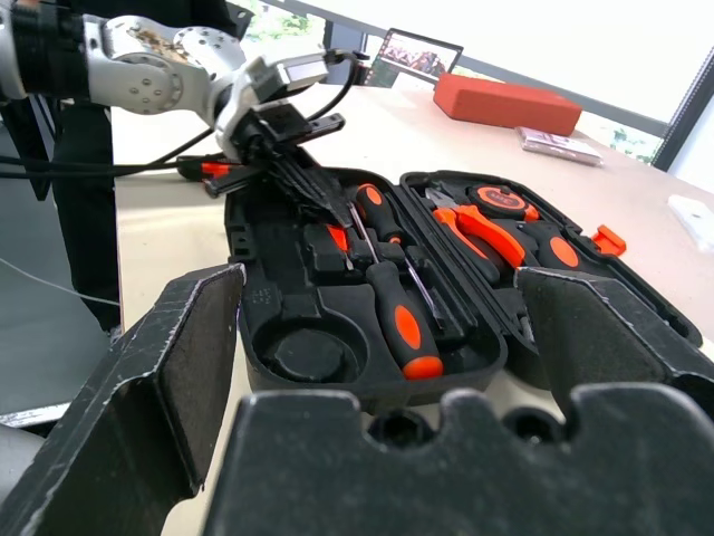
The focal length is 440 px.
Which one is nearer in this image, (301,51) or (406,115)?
(301,51)

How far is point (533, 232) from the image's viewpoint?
1.183ft

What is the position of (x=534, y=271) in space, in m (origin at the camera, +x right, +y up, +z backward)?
(0.038, -0.001, -0.091)

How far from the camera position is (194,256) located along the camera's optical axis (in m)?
0.305

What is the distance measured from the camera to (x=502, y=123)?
72.7cm

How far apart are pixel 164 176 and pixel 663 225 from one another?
0.547 metres

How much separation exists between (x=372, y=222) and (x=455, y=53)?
0.788 m

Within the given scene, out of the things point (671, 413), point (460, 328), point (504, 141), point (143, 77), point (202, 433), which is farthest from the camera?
point (504, 141)

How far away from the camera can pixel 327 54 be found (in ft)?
0.950

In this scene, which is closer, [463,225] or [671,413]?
[671,413]

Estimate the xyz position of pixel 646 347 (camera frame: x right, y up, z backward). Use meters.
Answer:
(0.041, -0.012, -0.061)

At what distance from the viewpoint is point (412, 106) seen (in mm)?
790

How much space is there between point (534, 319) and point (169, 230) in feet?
0.959

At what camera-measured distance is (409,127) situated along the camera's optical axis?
66.7 cm

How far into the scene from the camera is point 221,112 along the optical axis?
12.55 inches

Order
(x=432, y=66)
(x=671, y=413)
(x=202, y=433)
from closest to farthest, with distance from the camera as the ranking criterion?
(x=671, y=413), (x=202, y=433), (x=432, y=66)

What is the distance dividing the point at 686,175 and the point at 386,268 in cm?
75.6

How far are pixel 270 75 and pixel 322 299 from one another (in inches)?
5.62

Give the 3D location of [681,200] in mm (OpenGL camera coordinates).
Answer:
(438, 85, -577)

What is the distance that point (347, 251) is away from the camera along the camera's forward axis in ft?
0.986

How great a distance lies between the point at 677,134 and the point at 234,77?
0.799m

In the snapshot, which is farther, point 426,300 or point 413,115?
point 413,115

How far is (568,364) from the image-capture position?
0.263ft
